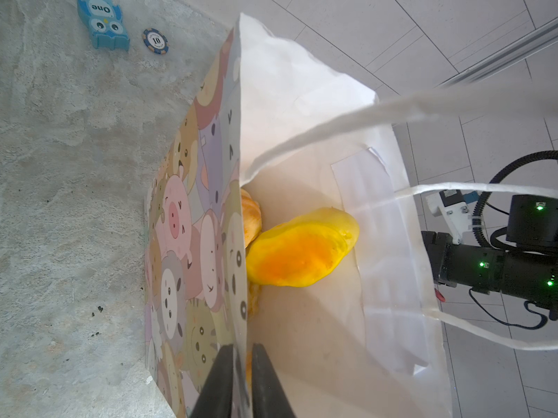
the paper bag at (350, 340) L/R ... right
the poker chip left/right from fingers ... 14.1 cm left
claw alignment to the blue owl block ... 19.4 cm left and 17.6 cm up
